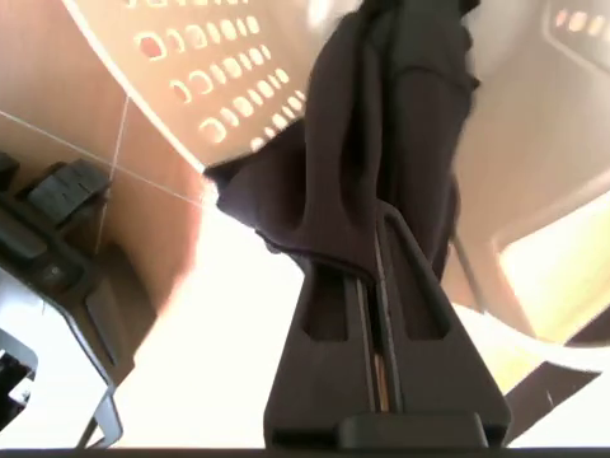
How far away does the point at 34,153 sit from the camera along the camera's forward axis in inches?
27.02

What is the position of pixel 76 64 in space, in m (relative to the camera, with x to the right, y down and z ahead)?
(-0.325, -0.236, 0.605)

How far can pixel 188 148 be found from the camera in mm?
273

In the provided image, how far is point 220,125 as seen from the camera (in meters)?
0.31

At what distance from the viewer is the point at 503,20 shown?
0.43 m

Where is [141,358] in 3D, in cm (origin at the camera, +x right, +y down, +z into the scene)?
(-33.8, 27.0, 87.6)

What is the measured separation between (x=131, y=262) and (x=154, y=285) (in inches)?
2.34

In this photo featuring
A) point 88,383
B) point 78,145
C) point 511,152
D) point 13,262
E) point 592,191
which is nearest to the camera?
point 592,191

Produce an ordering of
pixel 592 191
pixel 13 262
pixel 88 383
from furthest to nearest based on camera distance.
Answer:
pixel 88 383 → pixel 13 262 → pixel 592 191

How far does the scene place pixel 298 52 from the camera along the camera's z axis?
48.2cm

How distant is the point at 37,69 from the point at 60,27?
0.08 metres

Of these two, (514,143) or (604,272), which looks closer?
(514,143)

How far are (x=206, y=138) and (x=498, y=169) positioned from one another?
23.1 cm

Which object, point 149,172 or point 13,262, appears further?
point 149,172

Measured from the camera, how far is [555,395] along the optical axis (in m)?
0.67

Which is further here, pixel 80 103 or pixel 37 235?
pixel 80 103

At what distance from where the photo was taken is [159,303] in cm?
80.1

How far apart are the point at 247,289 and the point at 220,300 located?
0.203ft

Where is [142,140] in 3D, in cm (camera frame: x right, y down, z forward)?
(-24.7, -13.5, 64.7)

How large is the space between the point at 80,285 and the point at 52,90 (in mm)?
317

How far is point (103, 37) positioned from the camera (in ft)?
0.82

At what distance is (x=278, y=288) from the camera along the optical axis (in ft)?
2.42

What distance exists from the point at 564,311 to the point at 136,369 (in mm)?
843
